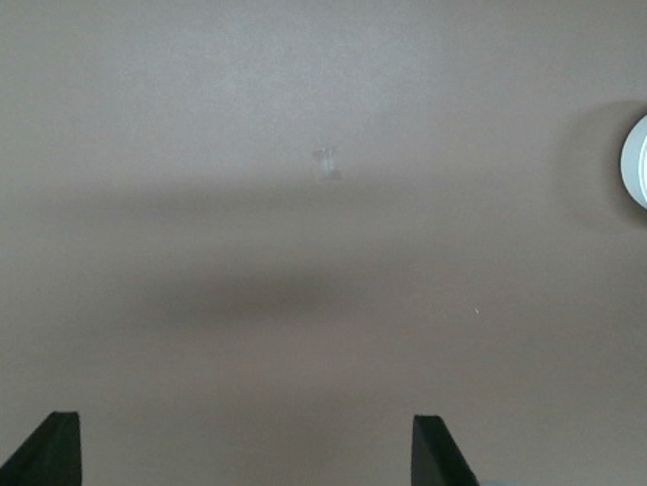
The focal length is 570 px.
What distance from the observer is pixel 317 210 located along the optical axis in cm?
51.3

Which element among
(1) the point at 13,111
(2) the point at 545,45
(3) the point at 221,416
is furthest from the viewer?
(3) the point at 221,416

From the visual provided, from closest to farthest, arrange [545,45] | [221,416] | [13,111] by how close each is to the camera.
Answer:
1. [13,111]
2. [545,45]
3. [221,416]

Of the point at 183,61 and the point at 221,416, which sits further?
the point at 221,416

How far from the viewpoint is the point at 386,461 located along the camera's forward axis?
574 mm

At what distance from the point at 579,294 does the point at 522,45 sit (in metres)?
0.240

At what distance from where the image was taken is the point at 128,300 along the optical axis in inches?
20.22

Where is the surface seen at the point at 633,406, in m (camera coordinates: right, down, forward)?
(0.307, 0.162, 0.588)

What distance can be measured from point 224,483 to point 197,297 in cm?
19.3

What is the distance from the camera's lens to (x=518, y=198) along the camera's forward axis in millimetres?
530

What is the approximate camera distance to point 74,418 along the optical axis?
0.514 feet

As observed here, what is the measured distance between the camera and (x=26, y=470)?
11.8cm

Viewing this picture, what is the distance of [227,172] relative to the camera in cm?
49.8

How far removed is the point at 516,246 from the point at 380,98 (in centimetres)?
18.9

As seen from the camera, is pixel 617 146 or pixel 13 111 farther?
pixel 617 146

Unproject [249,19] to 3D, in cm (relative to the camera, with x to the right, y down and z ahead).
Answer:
(-6.4, -19.2, 47.2)

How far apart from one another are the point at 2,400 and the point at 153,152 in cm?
28.1

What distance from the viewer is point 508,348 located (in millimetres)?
561

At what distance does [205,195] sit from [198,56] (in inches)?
4.81

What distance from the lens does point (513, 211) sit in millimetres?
533

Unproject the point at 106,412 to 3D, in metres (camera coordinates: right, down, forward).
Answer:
(-0.208, 0.162, 0.535)

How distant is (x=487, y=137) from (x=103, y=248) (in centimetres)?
36.2

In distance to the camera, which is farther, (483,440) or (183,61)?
(483,440)
